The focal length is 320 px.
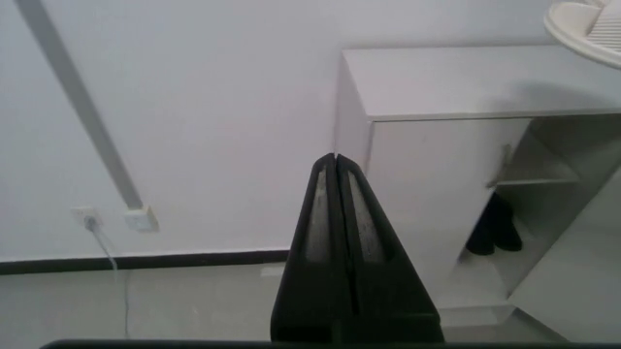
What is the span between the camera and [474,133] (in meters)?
0.486

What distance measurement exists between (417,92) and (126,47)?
22.23 inches

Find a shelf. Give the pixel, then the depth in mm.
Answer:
[529, 174], 670 mm

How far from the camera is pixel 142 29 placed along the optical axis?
0.614m

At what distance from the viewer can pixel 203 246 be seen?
3.492 feet

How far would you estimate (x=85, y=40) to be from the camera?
0.620 m

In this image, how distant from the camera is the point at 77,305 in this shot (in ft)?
3.384

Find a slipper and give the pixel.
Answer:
[592,24]

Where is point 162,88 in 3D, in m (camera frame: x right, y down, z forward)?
(-0.319, -0.196, 0.692)

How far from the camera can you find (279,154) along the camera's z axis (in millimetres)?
831

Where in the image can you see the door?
(572,281)

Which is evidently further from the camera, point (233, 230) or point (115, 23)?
point (233, 230)

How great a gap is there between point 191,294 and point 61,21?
2.702ft

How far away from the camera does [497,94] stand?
1.658 feet

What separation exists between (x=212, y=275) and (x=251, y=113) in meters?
0.630

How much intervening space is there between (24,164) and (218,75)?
572 millimetres

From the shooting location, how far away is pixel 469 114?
1.518 feet

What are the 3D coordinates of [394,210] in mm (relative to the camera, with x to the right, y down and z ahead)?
(157, 59, 590)

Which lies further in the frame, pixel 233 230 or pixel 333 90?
pixel 233 230

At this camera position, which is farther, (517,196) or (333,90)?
(517,196)
